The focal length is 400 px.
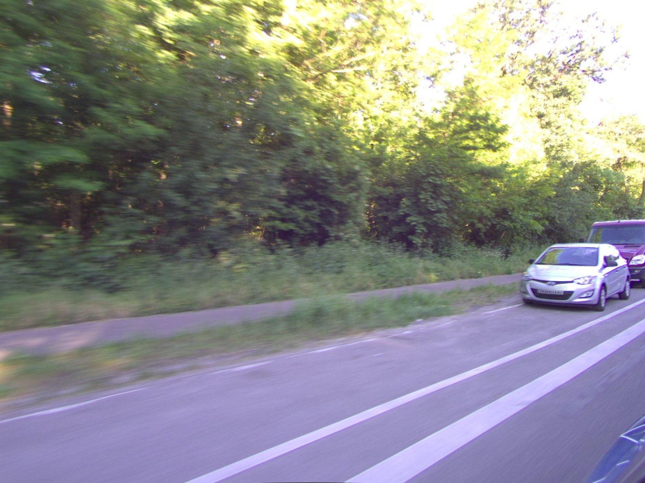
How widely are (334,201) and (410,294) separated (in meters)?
5.43

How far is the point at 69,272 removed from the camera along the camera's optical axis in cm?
807

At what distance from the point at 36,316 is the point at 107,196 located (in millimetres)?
3600

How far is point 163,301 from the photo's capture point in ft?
27.2

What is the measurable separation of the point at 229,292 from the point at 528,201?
59.7 feet

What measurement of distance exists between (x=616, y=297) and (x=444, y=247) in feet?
24.0

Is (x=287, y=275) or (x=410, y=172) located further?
(x=410, y=172)

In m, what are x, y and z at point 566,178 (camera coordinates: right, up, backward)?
(13.78, 3.43, -23.02)

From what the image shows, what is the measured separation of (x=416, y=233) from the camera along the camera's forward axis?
16298mm

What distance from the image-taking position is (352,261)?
1278 cm

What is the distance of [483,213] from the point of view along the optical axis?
63.0ft

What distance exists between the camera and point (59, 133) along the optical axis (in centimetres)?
941

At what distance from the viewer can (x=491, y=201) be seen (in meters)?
20.8

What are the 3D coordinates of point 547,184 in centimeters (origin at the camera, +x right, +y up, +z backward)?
(1156, 281, -2088)

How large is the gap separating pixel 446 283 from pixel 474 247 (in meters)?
6.88

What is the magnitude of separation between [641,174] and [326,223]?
47446 mm

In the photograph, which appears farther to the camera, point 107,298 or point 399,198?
point 399,198

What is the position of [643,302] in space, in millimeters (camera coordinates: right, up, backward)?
(7742, -1417, -9916)

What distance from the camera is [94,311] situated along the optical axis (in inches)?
290

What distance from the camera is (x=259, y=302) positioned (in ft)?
31.0

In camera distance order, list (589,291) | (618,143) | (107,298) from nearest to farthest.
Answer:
(107,298) → (589,291) → (618,143)

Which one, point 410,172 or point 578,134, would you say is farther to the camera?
point 578,134

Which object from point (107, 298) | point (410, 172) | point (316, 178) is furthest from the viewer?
point (410, 172)
